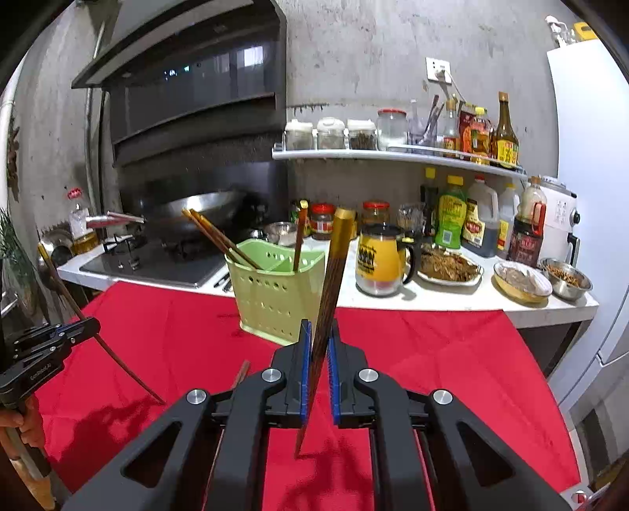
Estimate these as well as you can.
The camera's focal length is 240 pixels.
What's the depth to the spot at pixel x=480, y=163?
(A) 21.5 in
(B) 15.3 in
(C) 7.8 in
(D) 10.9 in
(A)

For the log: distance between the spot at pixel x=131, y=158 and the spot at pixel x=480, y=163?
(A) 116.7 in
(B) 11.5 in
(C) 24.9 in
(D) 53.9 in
(D)

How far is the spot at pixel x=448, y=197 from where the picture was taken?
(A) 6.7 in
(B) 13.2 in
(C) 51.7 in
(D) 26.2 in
(D)

